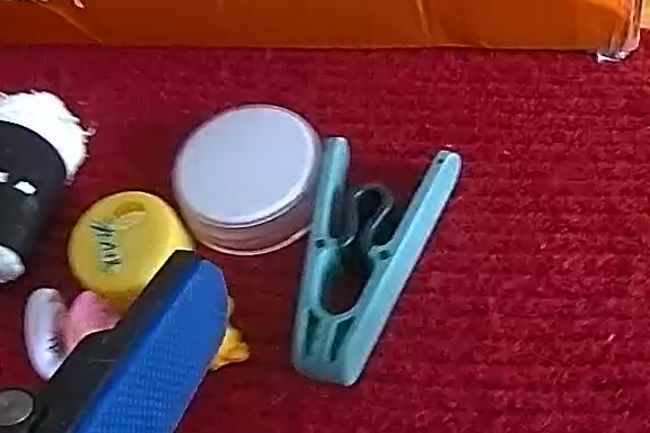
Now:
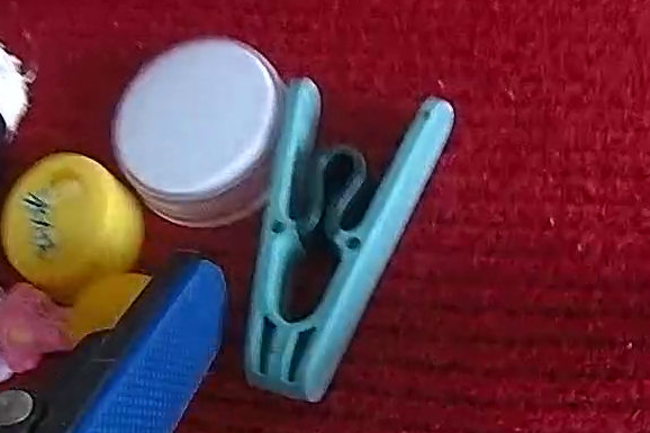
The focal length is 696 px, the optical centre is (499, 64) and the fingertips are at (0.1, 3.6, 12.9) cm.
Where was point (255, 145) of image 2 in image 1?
[298, 186]
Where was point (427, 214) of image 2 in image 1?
[440, 242]
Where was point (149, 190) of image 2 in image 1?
[205, 220]
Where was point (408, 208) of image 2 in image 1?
[426, 234]
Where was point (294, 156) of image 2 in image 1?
[332, 192]
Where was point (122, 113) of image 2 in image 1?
[178, 159]
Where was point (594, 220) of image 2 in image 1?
[577, 245]
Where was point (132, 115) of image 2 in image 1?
[188, 161]
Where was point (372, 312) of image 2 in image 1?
[396, 317]
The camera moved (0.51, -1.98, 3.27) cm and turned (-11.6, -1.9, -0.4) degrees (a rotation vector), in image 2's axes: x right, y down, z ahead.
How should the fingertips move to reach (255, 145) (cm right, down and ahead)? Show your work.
Match in image 1: (298, 186)
Lens distortion: small
With the camera's turn undone = (298, 186) rotated by (11.6, 1.9, 0.4) degrees = (325, 42)
Shift in y = 42 − 145 = -103 px
Pixels from centre = 42 − 64 = -22 px
Depth = (focal length × move down − pixels from centre × move ahead) / shift = (696 × (-1.98) − (-22) × 3.27) / (-103) = (-1378.08 − (-71.94)) / (-103) = -1306.14 / (-103) = 12.7 cm
Right of the camera ≈ -4.7 cm
Down from the camera ≈ 1.6 cm
From the fingertips = (right, down, depth) − fingertips = (-4.7, 1.6, 12.7) − (0.1, 3.6, 12.9) = (-4.8, -2.0, -0.2) cm
Is that point where the fingertips would close? no
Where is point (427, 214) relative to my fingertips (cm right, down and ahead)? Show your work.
Match in image 1: (440, 242)
Lens distortion: small
With the camera's turn undone = (440, 242) rotated by (11.6, 1.9, 0.4) degrees = (464, 97)
Shift in y = 97 − 214 = -117 px
Pixels from centre = 97 − 64 = 33 px
Depth = (focal length × move down − pixels from centre × move ahead) / shift = (696 × (-1.98) − 33 × 3.27) / (-117) = (-1378.08 − 107.91) / (-117) = -1485.99 / (-117) = 12.7 cm
Right of the camera = (x − centre x) × depth / focal length = (427 − 499) × 12.7 / 696 = -1.3 cm
Down from the camera = (y − centre y) × depth / focal length = (214 − 64) × 12.7 / 696 = 2.7 cm
From the fingertips = (right, down, depth) − fingertips = (-1.3, 2.7, 12.7) − (0.1, 3.6, 12.9) = (-1.4, -0.9, -0.2) cm
Is that point where the fingertips would close? yes
